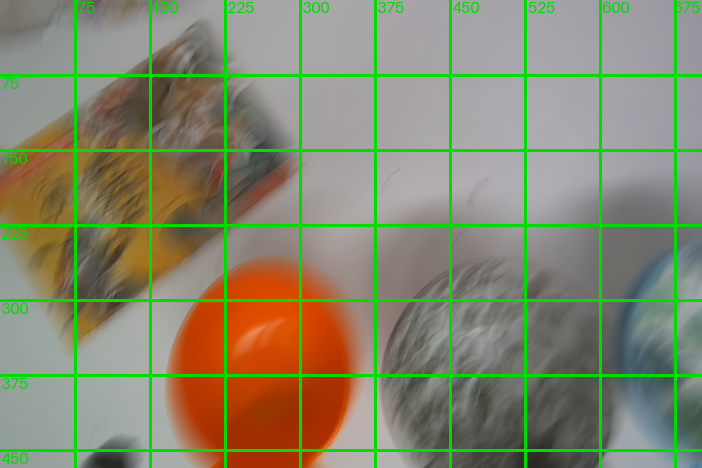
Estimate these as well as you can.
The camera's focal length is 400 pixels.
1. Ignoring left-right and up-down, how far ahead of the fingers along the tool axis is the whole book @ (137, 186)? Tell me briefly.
About 271 mm.
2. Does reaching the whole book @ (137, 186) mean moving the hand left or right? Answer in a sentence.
Pretty sure it's left.
